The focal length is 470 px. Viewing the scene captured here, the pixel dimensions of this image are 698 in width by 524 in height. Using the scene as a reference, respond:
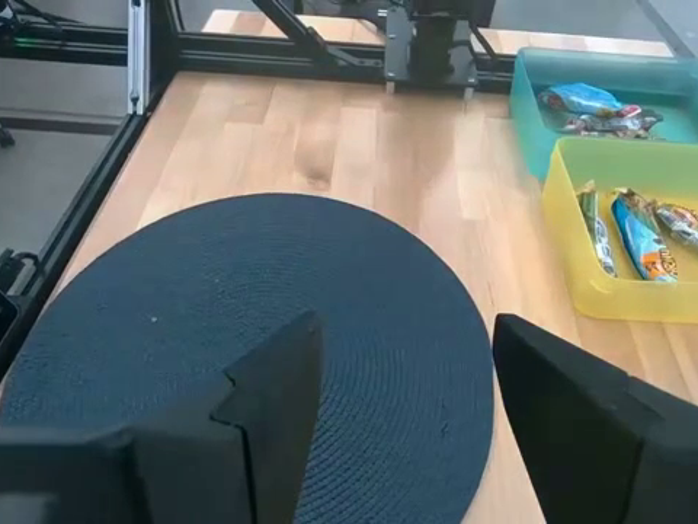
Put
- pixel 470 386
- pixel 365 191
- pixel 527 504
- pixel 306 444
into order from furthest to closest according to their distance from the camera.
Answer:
1. pixel 365 191
2. pixel 470 386
3. pixel 527 504
4. pixel 306 444

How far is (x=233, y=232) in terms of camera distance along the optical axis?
0.466 meters

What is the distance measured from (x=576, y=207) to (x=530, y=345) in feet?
1.251

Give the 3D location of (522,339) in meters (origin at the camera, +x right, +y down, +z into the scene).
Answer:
(0.033, 0.015, 0.087)

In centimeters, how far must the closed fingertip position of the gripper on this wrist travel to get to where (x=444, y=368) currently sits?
29.0

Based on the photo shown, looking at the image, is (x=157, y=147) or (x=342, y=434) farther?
(x=157, y=147)

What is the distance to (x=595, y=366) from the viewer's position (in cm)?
7.4

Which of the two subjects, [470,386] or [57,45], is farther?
[57,45]

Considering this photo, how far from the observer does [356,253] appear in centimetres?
45.4

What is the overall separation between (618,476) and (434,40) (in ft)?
2.065

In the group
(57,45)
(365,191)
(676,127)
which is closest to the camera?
(365,191)

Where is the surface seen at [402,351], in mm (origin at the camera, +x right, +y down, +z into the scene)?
(45, 75, 391)

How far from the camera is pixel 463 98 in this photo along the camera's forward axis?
2.066 ft

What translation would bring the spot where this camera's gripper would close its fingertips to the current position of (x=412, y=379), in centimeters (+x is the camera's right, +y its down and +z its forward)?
(3.8, 7.6, 26.8)

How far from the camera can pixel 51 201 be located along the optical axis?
1.641 meters

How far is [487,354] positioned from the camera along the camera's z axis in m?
0.392

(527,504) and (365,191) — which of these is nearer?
(527,504)

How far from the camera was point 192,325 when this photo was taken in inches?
15.77

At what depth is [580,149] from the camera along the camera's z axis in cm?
47.6

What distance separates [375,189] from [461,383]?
234mm

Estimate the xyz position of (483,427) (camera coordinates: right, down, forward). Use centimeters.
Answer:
(10.3, 12.6, 35.3)

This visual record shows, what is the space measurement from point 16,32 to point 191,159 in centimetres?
36.6

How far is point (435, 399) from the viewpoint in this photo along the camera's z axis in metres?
0.366

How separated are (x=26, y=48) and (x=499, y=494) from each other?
785mm

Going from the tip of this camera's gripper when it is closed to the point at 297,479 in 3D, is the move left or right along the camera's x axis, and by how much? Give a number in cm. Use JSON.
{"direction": "left", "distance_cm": 2.3}

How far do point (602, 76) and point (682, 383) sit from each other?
0.435 meters

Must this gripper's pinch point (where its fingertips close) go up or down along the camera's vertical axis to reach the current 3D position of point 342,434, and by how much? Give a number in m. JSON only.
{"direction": "down", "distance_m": 0.110}
